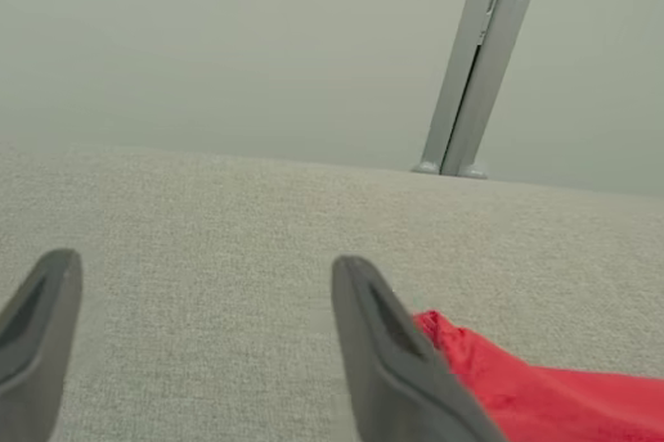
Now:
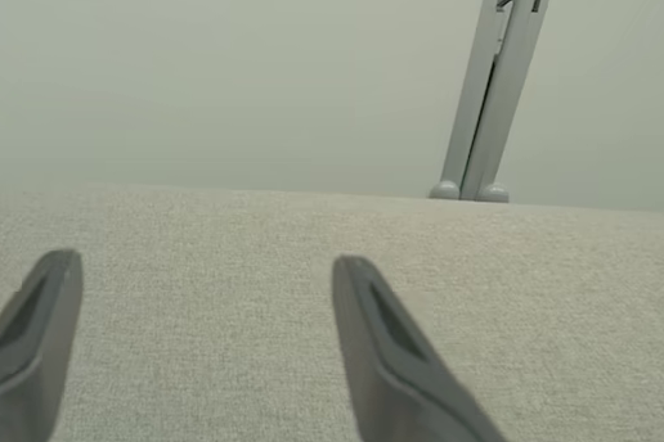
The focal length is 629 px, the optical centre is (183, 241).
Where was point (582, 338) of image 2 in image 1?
[539, 298]
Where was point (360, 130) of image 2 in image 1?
[345, 108]
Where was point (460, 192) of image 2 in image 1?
[439, 170]
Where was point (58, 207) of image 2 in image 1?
[44, 161]
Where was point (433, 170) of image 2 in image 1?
[414, 149]
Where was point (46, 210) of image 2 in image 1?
[33, 163]
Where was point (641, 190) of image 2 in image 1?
[615, 179]
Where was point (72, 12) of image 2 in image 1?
out of view
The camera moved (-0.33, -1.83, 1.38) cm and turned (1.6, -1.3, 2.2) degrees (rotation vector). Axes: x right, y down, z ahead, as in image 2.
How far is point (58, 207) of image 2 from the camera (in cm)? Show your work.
Same point in image 1: (44, 161)
Lens distortion: small
Without the rotation = (44, 161) rotated by (-1.6, 1.3, -2.2) degrees = (57, 184)
Disparity in y = 184 - 207 = -23 px
Pixels from centre = 184 - 241 = -57 px
Depth = (focal length * move down - pixels from centre * move ahead) / disparity = (629 * (-1.83) - (-57) * 1.38) / (-23) = (-1151.07 - (-78.66)) / (-23) = -1072.41 / (-23) = 46.6 cm
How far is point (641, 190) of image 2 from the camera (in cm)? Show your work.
Same point in image 1: (615, 179)
Lens distortion: too large to triangulate
Estimated depth: about 85.9 cm
